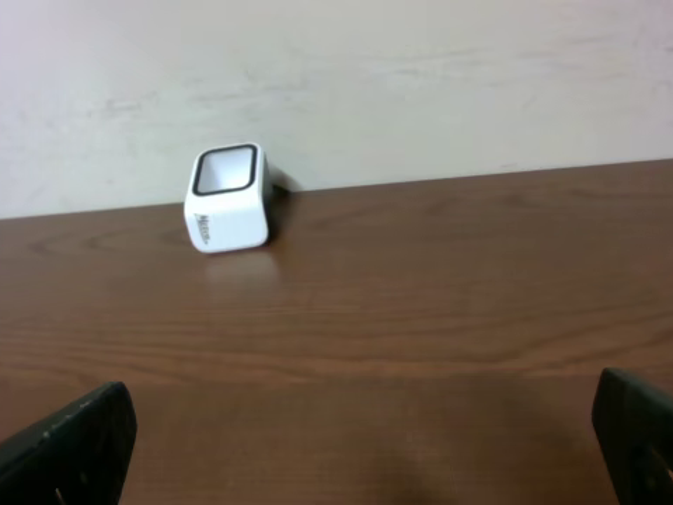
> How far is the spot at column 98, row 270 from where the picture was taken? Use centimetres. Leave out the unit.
52.1
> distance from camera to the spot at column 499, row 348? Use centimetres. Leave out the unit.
31.6
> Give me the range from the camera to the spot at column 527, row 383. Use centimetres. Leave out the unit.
28.7
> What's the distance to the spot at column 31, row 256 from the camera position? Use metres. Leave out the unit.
0.586
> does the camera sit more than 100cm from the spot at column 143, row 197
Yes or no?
No.
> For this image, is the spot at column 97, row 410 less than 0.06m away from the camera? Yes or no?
No.
